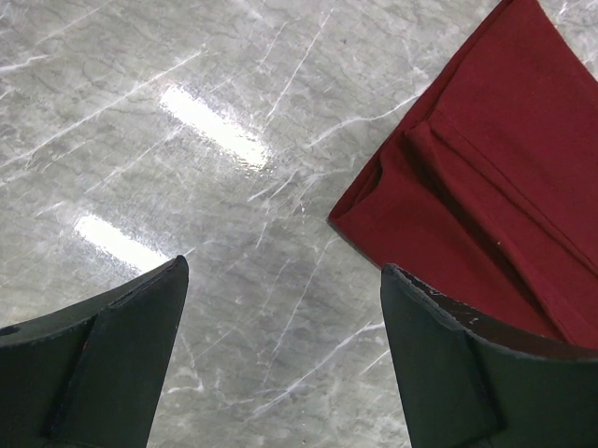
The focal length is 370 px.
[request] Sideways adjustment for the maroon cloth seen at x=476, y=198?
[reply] Right: 14.6 centimeters
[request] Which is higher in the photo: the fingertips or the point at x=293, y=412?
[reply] The fingertips
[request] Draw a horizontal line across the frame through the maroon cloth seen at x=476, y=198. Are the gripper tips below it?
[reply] Yes
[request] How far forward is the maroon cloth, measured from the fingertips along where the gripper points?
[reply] 12.1 centimeters
